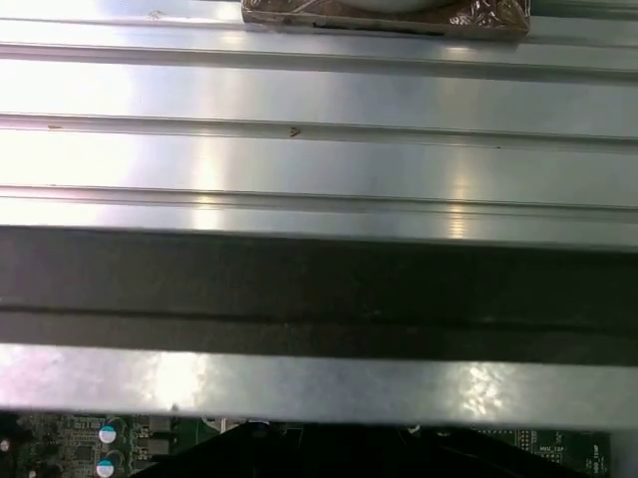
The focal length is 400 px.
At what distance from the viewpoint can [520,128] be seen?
0.226m

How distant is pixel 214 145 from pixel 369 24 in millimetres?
110

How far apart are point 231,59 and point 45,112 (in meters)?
0.108

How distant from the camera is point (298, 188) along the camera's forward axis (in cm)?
22.3

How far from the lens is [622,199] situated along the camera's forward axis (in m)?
0.225

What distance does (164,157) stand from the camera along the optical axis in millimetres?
222

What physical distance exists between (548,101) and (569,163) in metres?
0.038

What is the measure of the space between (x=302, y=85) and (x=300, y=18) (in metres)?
0.035

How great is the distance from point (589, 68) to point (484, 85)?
6.2 centimetres

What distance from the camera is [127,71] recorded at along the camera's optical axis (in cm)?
22.2

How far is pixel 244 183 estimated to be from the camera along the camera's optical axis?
0.729 ft

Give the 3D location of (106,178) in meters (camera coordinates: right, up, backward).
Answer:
(-0.117, 0.036, -0.219)

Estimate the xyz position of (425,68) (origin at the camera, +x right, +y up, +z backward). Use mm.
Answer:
(63, 102, -228)

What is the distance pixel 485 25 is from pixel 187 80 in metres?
0.168

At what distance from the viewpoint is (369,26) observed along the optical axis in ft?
0.724

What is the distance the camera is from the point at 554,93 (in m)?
0.228

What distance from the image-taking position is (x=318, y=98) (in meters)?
0.224

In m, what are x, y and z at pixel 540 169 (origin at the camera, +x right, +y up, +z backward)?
(0.130, 0.043, -0.227)
